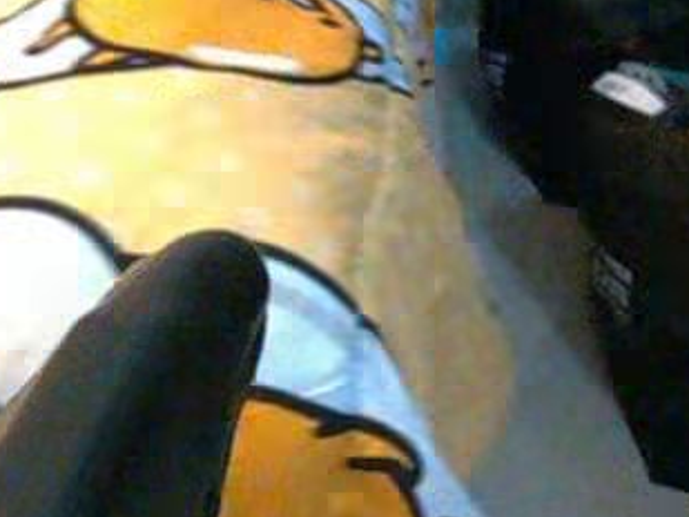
Quick check: how far is the surface at (x=672, y=210) from the surface at (x=190, y=480)?
86 cm

Is the surface at (x=128, y=335) or is the surface at (x=353, y=1) the farther one from the camera?
The surface at (x=353, y=1)

Not the pixel distance, the real one: how far is the surface at (x=128, y=335) from the surface at (x=616, y=241)?
92 cm

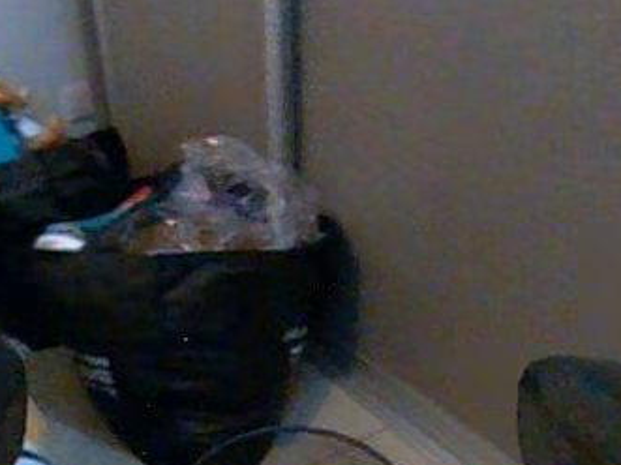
Quick check: how far is the surface at (x=552, y=456) from the surface at (x=284, y=265)?
99 cm

Is the surface at (x=14, y=419) or is the surface at (x=284, y=265) the farther one from the camera?
The surface at (x=284, y=265)

Not the pixel distance, the real one: how far is the surface at (x=130, y=254) from the surface at (x=14, y=419)?
98 cm

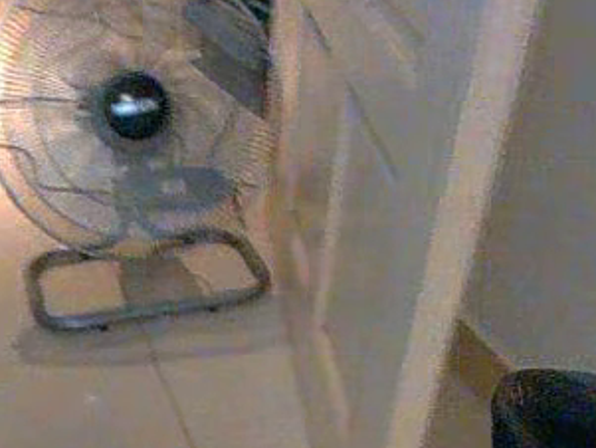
Quick check: how far is the surface at (x=42, y=314) from the surface at (x=113, y=163)?
27 cm

Is the surface at (x=210, y=82) or is the surface at (x=418, y=92) the farther one from the camera?
The surface at (x=210, y=82)

Not the pixel distance, the real one: how far is the surface at (x=40, y=272) from the surface at (x=418, y=92)?
88 cm

